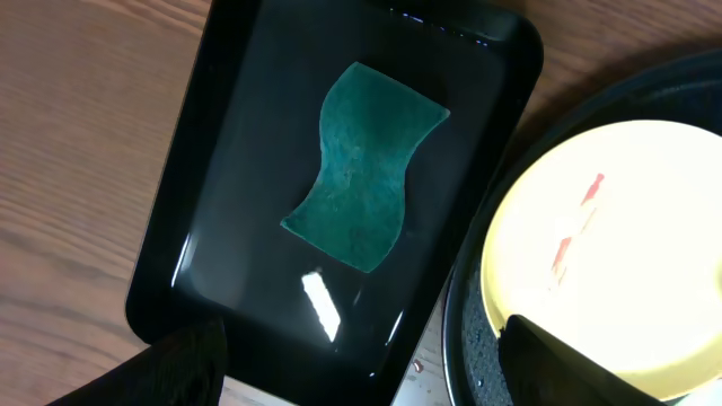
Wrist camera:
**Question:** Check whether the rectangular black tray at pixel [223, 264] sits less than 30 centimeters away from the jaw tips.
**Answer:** yes

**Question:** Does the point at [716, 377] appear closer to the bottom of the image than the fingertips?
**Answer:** yes

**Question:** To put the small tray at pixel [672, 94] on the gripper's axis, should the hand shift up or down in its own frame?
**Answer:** up

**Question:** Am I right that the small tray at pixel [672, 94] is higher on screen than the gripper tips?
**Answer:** yes

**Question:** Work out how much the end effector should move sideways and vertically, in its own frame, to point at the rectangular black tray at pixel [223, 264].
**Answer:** left: 10.5 centimeters, down: 8.9 centimeters

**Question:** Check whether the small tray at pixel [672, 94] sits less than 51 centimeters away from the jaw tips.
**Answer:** yes

